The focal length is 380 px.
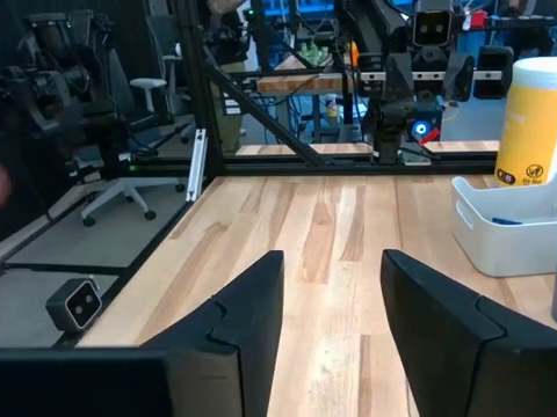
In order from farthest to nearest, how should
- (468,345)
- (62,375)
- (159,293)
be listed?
1. (159,293)
2. (468,345)
3. (62,375)

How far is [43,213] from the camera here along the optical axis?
2.492 m

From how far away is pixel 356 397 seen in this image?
0.342m

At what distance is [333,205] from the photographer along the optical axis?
65.7 cm

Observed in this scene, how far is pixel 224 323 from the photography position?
6.5 centimetres

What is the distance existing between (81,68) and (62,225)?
1958 mm

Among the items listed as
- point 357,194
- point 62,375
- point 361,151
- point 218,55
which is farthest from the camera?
point 218,55

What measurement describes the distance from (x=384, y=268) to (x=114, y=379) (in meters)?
0.080

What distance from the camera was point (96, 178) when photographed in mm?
2751

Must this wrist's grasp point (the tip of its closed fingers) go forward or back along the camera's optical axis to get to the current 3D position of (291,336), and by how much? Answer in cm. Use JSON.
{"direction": "forward", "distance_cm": 30.6}

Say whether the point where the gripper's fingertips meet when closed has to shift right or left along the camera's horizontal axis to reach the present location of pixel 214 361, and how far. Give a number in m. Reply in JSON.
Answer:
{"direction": "left", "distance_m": 0.026}

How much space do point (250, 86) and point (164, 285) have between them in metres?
1.458

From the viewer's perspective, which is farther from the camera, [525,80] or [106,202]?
[106,202]

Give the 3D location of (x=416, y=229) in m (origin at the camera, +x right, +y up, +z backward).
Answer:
(0.209, -0.032, -0.563)

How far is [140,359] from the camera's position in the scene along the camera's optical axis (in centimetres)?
3.6

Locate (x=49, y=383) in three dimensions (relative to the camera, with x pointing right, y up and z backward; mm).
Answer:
(-22, -17, -37)

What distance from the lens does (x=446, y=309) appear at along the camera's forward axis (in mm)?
67

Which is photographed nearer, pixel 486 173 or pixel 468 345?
pixel 468 345

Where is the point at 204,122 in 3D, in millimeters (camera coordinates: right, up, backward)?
(-143, 170, -753)

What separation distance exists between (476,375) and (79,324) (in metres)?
0.467

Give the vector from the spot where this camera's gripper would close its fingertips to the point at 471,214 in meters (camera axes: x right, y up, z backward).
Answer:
(0.221, 0.010, -0.343)

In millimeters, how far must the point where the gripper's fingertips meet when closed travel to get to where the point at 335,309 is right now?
352

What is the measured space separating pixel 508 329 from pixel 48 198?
287.8 cm

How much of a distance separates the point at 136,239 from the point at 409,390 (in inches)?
81.84

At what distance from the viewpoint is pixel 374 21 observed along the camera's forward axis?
0.677 m

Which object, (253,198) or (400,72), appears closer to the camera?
(400,72)

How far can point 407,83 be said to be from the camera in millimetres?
424
